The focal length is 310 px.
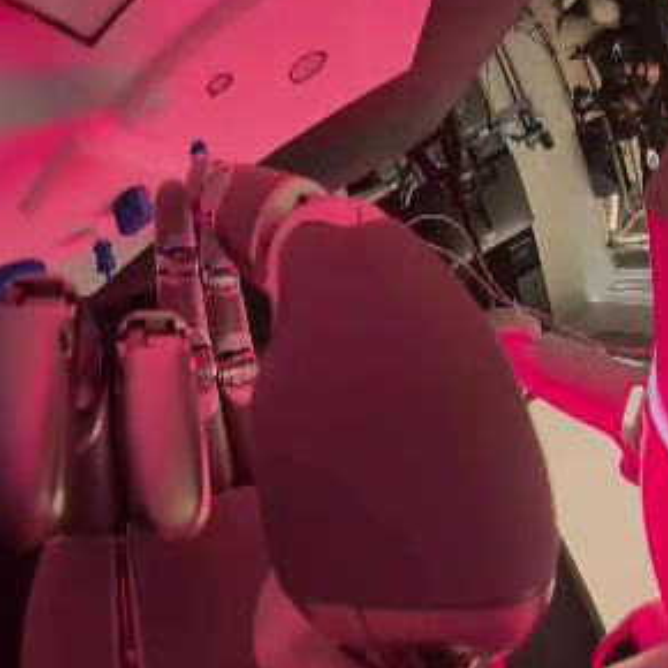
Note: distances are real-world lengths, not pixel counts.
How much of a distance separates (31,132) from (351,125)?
286mm

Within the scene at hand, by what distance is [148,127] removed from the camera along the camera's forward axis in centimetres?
11.0

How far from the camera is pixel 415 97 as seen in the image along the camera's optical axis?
31.1 cm

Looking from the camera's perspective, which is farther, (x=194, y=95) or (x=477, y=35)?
(x=477, y=35)

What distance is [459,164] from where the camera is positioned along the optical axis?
0.62 meters

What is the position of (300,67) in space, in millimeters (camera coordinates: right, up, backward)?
(-14, 111, -138)

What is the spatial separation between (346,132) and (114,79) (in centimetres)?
26.8

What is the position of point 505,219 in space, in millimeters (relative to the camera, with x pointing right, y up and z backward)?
(906, 450, -1461)

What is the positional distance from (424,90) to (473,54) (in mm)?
65

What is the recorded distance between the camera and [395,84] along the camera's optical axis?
243 mm

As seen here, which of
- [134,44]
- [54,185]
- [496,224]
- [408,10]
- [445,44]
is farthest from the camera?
[496,224]

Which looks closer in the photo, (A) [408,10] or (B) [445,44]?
(A) [408,10]

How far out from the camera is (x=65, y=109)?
0.07 metres

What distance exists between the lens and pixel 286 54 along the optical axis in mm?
119

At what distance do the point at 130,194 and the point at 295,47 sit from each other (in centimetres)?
11.1

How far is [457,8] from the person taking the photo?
0.16 meters

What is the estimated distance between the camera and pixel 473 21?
187 mm

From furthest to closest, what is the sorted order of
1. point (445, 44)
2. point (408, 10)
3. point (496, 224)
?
point (496, 224)
point (445, 44)
point (408, 10)

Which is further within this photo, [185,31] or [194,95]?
[194,95]

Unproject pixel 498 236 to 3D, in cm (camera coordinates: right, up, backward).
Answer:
(84.5, 37.6, -144.4)

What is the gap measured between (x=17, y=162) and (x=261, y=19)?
0.11 meters

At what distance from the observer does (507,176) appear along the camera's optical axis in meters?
1.45

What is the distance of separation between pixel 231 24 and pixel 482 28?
0.24 meters
